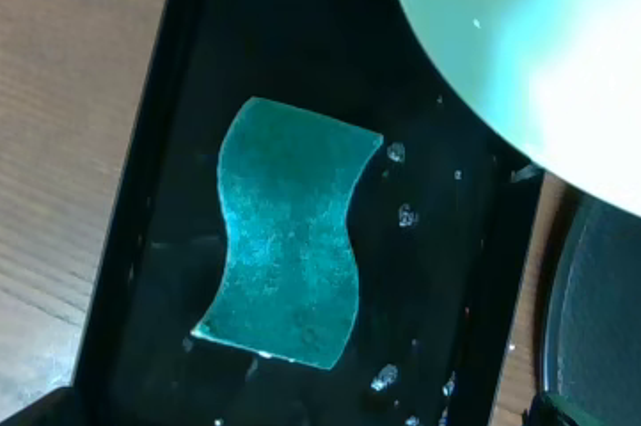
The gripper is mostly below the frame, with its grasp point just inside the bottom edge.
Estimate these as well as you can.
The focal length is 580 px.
### aligned with the sponge within 3 centimetres?
No

### What is the lateral distance, with direction, from the gripper tips to the small tray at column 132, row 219? Round it.
Left: 8 centimetres

### what's the forward distance to the small tray from the fingertips along the gripper's axis
Round it.
18 centimetres

### Along the viewing direction, how far away is the sponge? Round it.
29 centimetres

